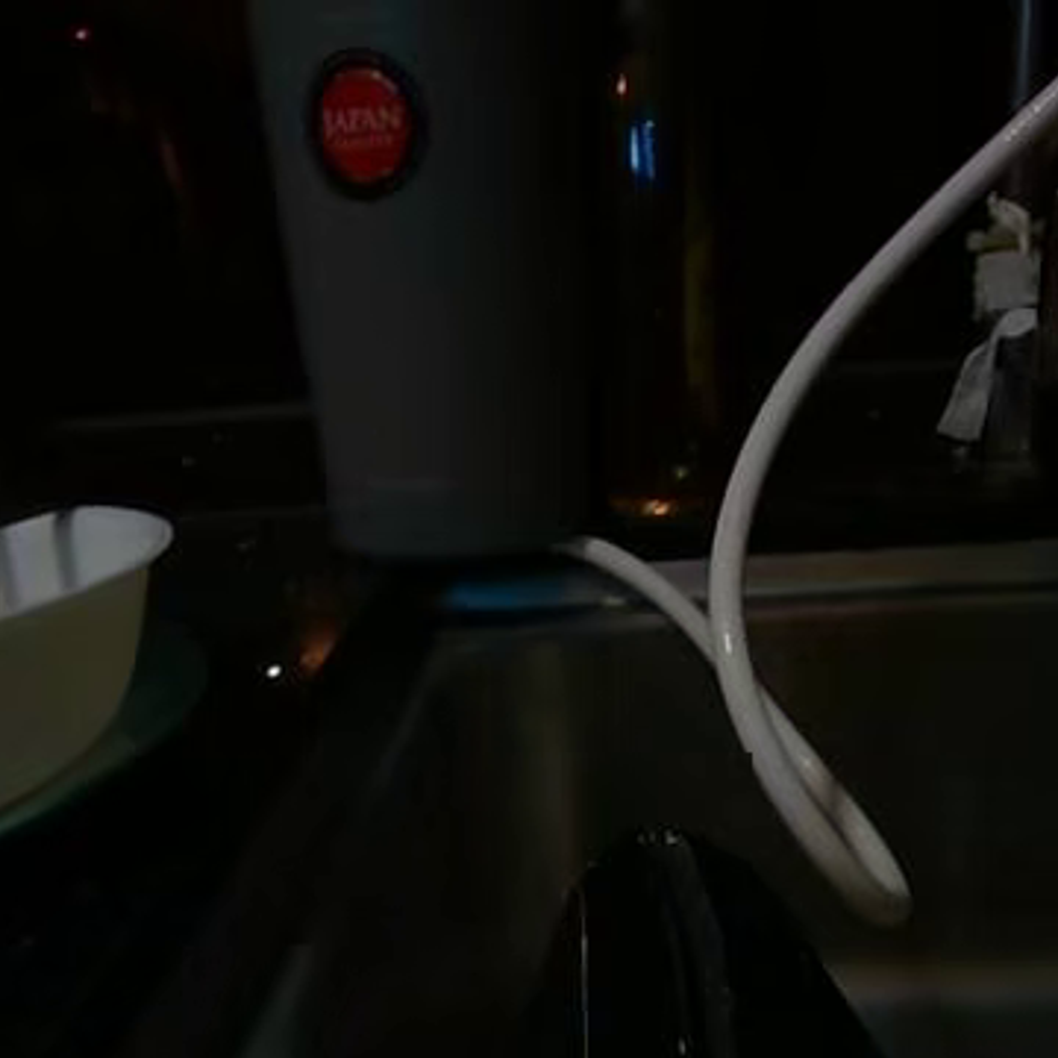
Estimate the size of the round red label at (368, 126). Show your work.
Real span ≈ 3.5 cm
Opposite edges: (318, 126), (415, 126)
Span in the image = 415 − 318 = 97 px
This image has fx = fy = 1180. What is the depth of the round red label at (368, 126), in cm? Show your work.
Depth = focal length × real span / span in the image = 1180 × 3.5 / 97 = 42.6 cm
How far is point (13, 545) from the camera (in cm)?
29.6
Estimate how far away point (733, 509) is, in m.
0.372
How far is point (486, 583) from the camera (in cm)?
49.0
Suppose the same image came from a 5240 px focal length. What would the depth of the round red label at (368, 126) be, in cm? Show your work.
Depth = focal length × real span / span in the image = 5240 × 3.5 / 97 = 189.1 cm
